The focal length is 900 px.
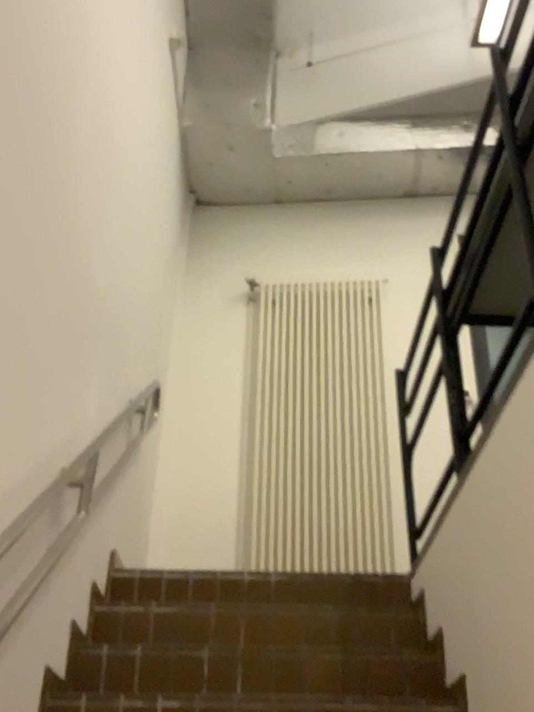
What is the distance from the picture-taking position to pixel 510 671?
2151mm

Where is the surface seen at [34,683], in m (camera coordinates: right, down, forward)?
(-0.61, 0.85, 2.45)

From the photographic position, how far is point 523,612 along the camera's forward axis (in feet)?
6.79

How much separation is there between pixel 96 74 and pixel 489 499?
1762 mm

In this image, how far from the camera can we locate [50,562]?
258 cm

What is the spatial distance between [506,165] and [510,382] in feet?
2.08

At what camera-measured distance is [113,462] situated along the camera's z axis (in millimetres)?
3591

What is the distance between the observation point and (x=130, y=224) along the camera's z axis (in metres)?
3.68

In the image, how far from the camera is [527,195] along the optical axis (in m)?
2.62

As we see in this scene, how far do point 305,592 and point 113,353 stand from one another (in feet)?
3.98

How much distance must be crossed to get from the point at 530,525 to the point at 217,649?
58.5 inches

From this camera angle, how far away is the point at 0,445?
6.62 ft

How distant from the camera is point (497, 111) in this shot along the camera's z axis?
2.47 metres

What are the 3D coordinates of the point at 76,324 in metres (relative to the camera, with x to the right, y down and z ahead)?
(-0.57, -0.10, 2.72)

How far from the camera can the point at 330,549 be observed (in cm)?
472

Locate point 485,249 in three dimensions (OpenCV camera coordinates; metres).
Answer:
(0.67, -0.33, 2.73)
